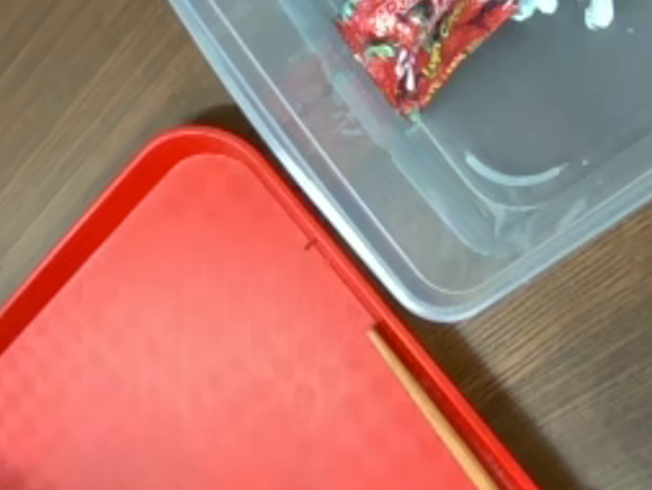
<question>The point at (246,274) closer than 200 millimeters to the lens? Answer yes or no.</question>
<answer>no</answer>
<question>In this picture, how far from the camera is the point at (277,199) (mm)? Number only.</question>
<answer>393</answer>
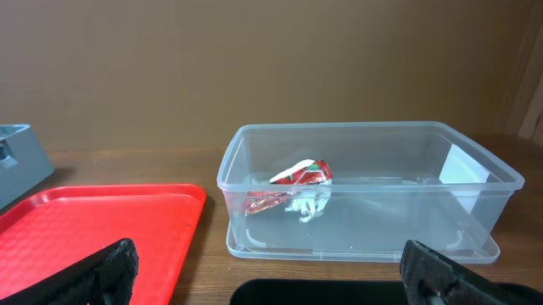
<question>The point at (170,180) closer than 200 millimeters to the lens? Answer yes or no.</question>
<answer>no</answer>
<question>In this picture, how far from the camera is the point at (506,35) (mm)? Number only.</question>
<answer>520</answer>
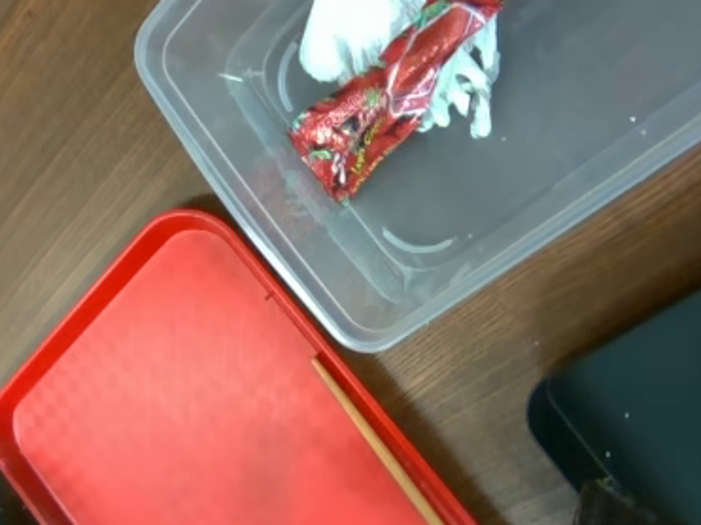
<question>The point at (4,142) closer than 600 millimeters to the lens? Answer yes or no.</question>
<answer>yes</answer>
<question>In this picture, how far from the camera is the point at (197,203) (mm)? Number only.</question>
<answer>396</answer>
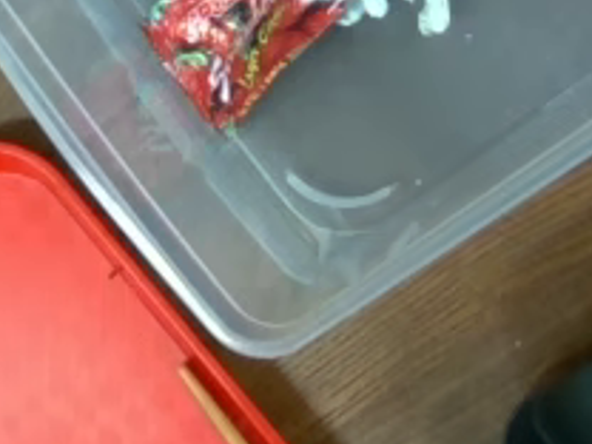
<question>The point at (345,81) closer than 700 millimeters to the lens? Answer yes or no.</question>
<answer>yes</answer>
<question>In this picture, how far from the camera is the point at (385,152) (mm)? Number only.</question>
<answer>352</answer>
